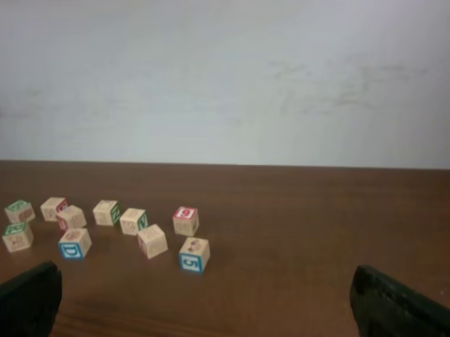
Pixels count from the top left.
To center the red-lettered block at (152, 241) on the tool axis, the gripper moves 7.2 centimetres to the left and 19.1 centimetres down.
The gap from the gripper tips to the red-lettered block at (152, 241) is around 33.2 centimetres.
